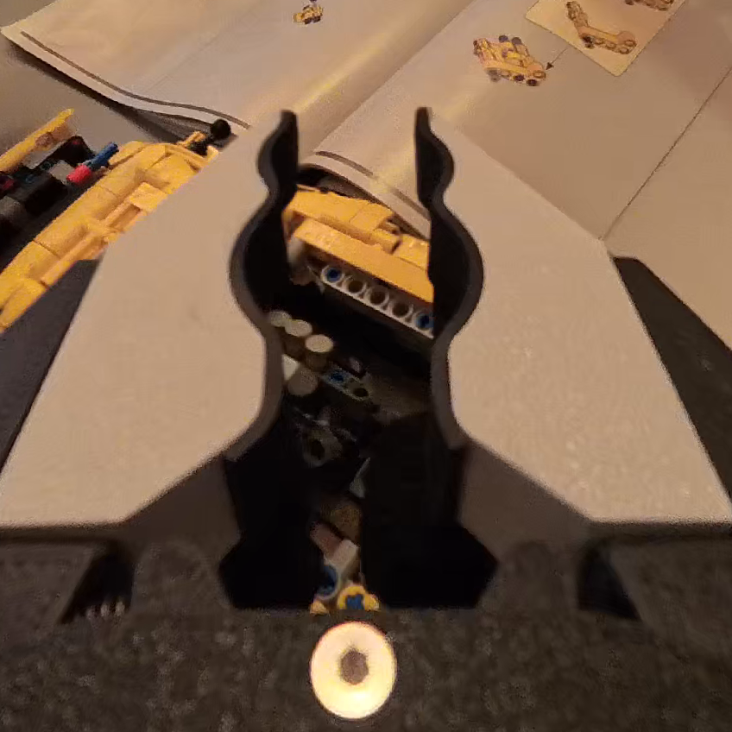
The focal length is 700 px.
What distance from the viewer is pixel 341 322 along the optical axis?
217 mm

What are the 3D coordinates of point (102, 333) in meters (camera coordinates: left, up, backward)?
(0.031, 0.005, -0.084)

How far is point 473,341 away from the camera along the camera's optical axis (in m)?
0.083

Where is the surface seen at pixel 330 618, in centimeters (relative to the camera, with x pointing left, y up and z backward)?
(0.3, -1.8, -5.9)

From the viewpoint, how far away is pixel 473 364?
0.081m

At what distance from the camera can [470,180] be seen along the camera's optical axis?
0.348 ft

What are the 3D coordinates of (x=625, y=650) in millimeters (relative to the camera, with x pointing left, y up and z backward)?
(-19, -19, -57)

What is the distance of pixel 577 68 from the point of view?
243 millimetres

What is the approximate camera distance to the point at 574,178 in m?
0.233

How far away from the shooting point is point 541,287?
90mm

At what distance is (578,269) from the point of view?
0.092 m

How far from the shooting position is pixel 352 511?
0.635ft
